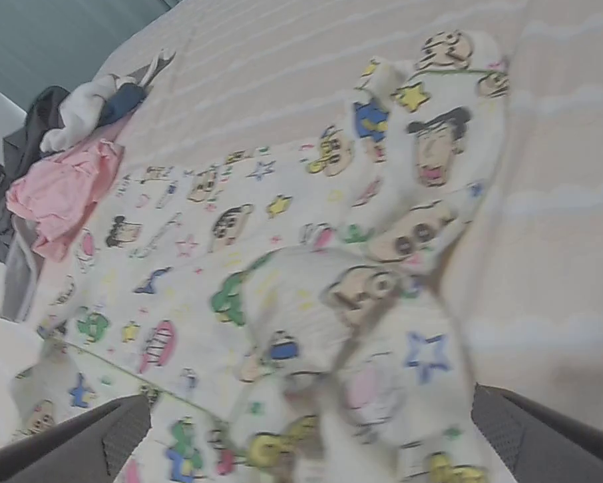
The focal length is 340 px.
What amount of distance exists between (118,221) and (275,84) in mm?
271

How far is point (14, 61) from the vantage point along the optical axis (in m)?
1.625

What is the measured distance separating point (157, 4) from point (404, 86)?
5.301 ft

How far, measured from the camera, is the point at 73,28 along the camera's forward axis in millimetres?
1439

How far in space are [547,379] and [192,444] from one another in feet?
0.760

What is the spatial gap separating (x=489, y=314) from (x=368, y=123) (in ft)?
0.554

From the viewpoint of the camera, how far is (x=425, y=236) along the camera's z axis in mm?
189

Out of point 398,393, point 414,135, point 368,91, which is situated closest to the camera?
point 398,393

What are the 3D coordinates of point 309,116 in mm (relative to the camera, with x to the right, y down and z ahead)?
(8, -126, 334)

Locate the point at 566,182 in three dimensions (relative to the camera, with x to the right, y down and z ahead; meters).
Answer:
(0.162, -0.034, 0.175)

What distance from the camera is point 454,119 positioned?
217 mm

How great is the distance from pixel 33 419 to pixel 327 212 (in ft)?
1.402

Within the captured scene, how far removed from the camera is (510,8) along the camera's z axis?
0.251m

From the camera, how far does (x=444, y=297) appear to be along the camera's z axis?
0.188 m

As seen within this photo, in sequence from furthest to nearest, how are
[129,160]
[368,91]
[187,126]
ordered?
1. [129,160]
2. [187,126]
3. [368,91]

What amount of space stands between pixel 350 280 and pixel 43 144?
67.0cm

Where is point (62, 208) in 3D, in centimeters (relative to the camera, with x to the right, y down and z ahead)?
(-40.1, -5.1, 50.6)

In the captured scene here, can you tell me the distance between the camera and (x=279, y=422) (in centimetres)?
19.1

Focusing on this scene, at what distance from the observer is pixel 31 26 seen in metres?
1.409

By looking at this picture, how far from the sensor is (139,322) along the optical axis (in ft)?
1.041

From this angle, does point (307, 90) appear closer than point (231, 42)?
Yes

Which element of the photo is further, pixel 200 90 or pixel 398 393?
pixel 200 90

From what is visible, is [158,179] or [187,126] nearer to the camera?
[158,179]
